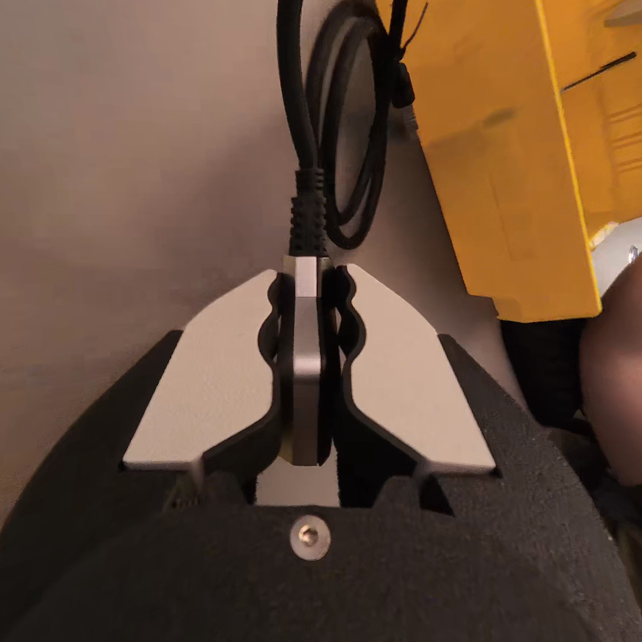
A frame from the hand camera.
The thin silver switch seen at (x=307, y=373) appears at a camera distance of 10.0cm.
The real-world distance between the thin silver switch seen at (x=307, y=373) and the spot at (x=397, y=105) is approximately 23.3cm.
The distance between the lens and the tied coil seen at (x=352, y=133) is 23.3cm.
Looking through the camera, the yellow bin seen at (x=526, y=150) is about 20.5cm away.
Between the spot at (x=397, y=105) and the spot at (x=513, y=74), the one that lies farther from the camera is the spot at (x=397, y=105).
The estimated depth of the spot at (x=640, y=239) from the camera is 52.1cm.
